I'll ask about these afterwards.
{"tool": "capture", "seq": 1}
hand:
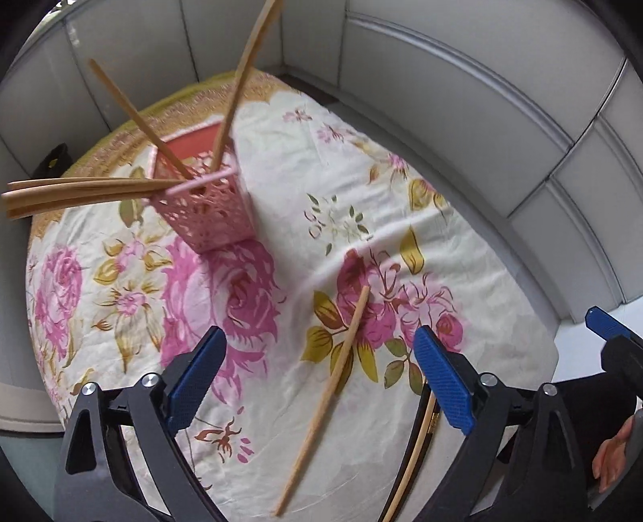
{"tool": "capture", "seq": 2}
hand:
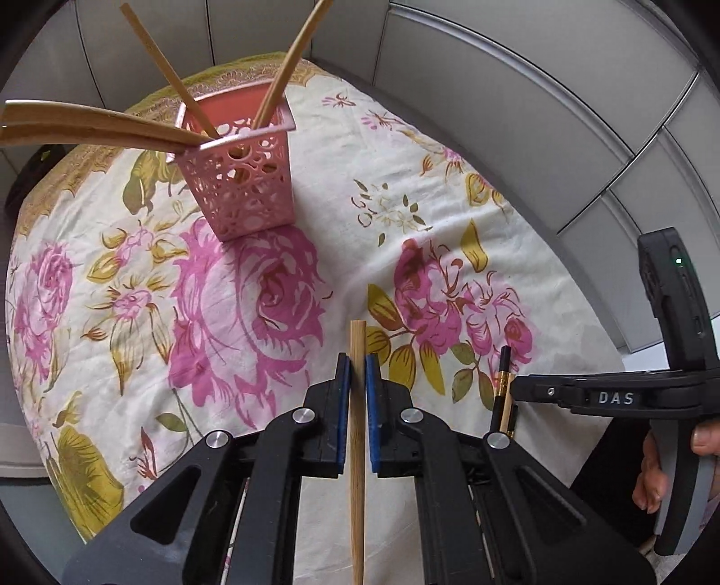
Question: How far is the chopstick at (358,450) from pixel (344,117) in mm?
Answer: approximately 337 mm

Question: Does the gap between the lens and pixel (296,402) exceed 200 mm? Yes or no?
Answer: no

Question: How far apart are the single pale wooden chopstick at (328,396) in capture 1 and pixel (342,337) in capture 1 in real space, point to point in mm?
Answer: approximately 53 mm

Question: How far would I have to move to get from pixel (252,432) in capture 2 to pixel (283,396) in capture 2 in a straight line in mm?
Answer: approximately 34 mm

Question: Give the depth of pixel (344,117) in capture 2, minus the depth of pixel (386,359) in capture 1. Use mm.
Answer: 89 mm

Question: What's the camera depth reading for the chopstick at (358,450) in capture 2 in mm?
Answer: approximately 114 mm

